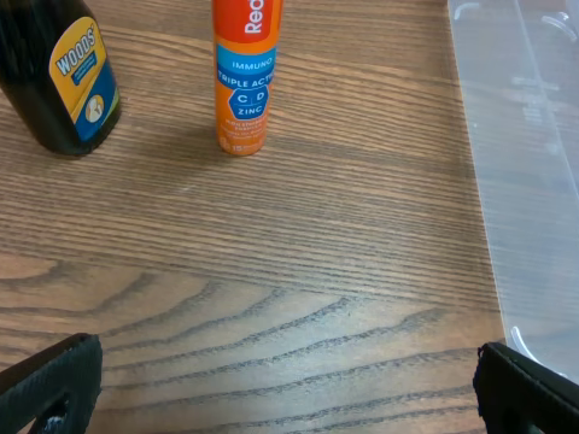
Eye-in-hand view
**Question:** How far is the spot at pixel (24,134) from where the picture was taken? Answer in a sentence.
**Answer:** The estimated depth of the spot at pixel (24,134) from the camera is 0.21 m.

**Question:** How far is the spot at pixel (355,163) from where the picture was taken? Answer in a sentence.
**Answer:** The estimated depth of the spot at pixel (355,163) from the camera is 0.23 m.

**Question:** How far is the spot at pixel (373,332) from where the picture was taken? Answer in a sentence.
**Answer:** The estimated depth of the spot at pixel (373,332) from the camera is 0.18 m.

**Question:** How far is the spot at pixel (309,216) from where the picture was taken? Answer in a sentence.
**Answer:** The estimated depth of the spot at pixel (309,216) from the camera is 0.21 m.

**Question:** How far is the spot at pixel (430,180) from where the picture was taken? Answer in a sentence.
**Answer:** The estimated depth of the spot at pixel (430,180) from the camera is 0.23 m.

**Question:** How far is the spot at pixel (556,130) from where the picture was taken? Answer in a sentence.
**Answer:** The estimated depth of the spot at pixel (556,130) from the camera is 0.26 m.

